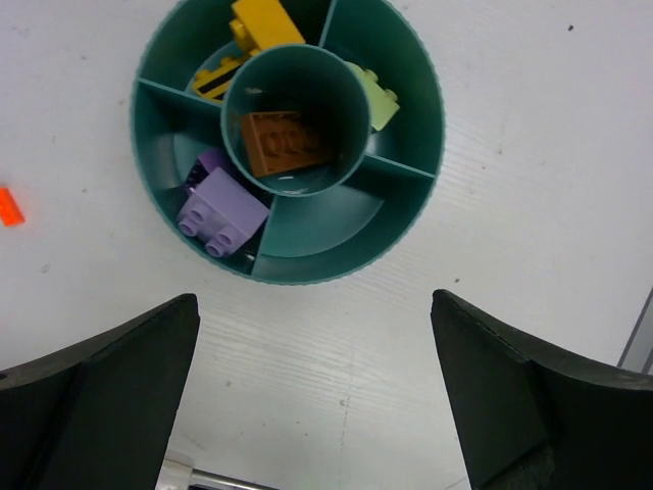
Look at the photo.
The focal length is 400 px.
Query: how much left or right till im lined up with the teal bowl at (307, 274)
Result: 6 millimeters left
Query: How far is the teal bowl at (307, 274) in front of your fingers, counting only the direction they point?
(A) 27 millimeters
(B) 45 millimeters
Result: B
